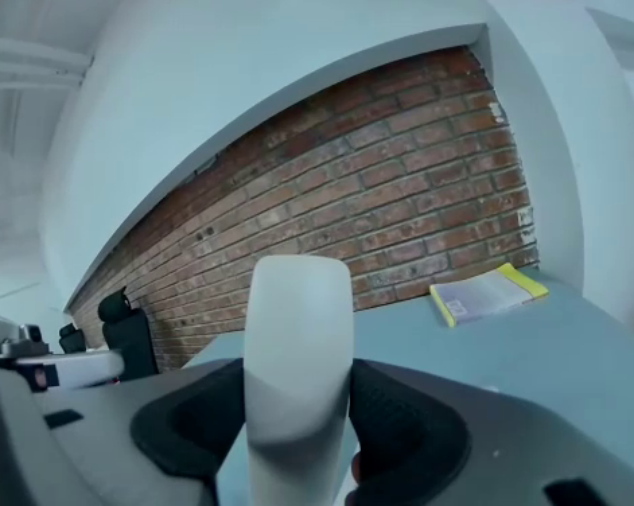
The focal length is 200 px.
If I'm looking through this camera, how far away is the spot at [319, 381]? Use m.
0.080
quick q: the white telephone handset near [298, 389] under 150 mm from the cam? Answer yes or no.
yes
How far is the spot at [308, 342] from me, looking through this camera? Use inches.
3.3
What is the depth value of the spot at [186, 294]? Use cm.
87.1
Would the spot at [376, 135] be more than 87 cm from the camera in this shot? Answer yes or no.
no
